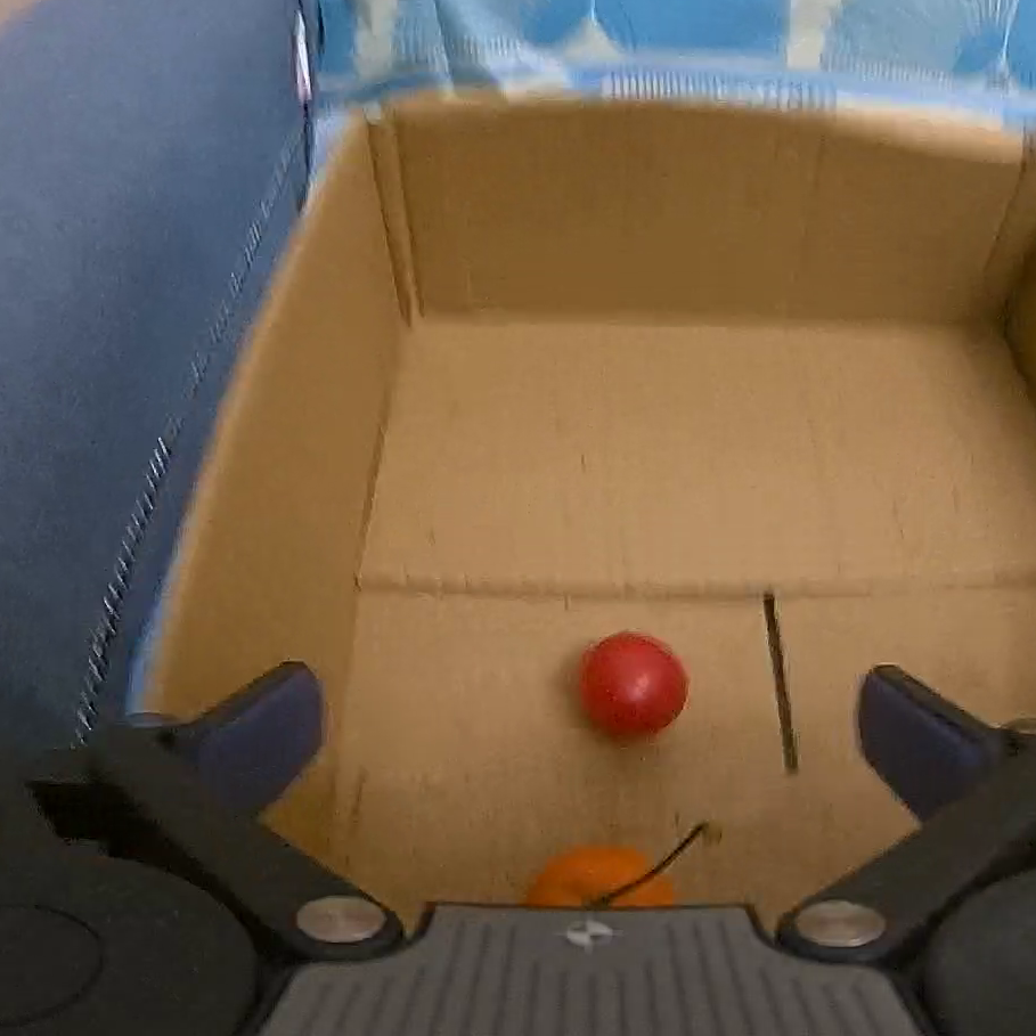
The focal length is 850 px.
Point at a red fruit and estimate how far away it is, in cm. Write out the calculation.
Pixel: (633, 686)
Opposite edges: (580, 684), (686, 684)
Size in pixels = 686 - 580 = 106 px
Actual size: about 3.0 cm
Distance from the camera = focal length * actual size / size in pixels = 850 * 3.0 / 106 = 24.1 cm
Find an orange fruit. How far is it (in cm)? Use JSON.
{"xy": [589, 872], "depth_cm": 18.7}
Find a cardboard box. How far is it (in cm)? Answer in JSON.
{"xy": [880, 389], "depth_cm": 33.5}
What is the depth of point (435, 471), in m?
0.302
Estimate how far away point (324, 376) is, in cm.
24.6
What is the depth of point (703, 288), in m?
0.345
